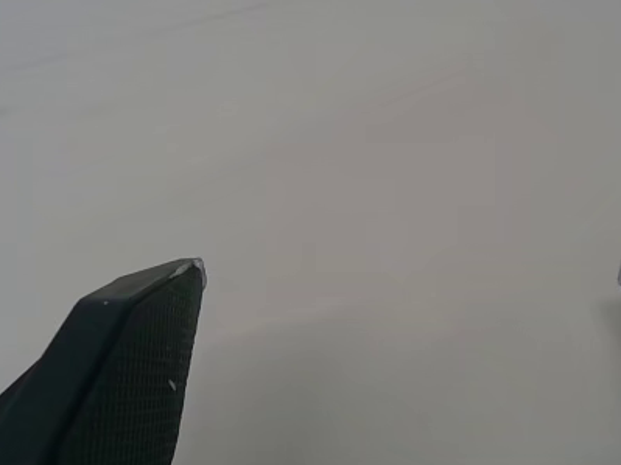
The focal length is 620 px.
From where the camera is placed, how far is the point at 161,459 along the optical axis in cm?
8.2

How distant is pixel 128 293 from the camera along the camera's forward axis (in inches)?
3.13

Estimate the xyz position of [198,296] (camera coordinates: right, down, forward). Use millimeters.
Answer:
(-18, 10, 102)

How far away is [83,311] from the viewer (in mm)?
75

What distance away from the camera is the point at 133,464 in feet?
0.241

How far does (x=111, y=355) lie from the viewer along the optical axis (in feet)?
0.227

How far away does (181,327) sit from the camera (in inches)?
3.65

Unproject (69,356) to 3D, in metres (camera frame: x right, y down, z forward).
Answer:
(-0.026, 0.013, 0.068)

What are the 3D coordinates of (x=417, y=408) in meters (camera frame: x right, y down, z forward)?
(0.019, 0.031, 0.105)

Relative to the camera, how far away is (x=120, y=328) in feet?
0.237

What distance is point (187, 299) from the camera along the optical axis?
96 mm

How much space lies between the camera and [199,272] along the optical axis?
102 mm
